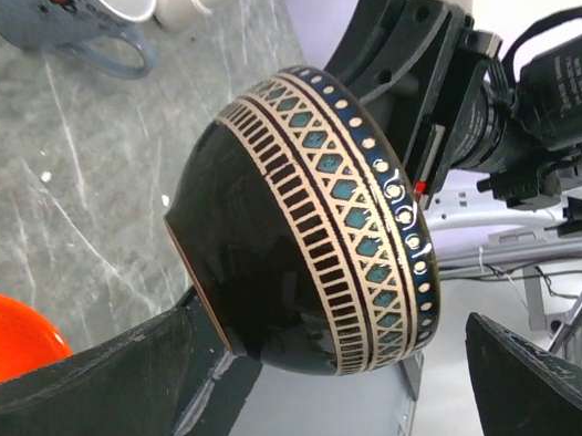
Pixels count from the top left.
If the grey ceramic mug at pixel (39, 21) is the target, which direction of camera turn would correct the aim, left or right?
Left

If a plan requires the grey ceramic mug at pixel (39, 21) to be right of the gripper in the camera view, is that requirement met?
No

